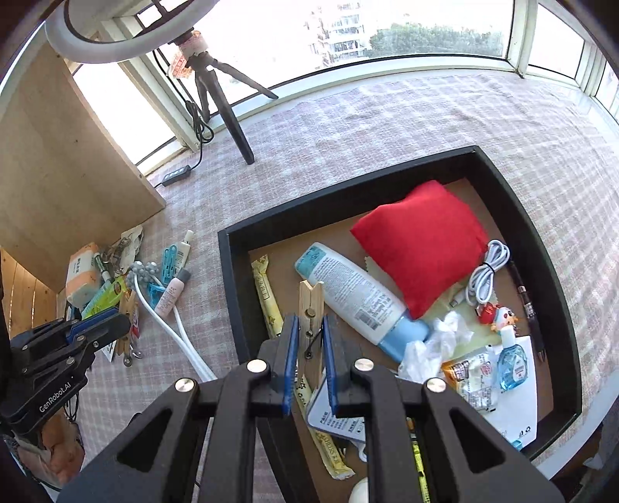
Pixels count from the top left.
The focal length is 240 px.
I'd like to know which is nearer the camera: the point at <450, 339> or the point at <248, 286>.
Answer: The point at <450, 339>.
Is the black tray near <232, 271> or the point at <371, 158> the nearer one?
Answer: The black tray near <232, 271>.
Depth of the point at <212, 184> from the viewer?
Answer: About 33.3 centimetres.
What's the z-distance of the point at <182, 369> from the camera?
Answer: About 23.9 centimetres.
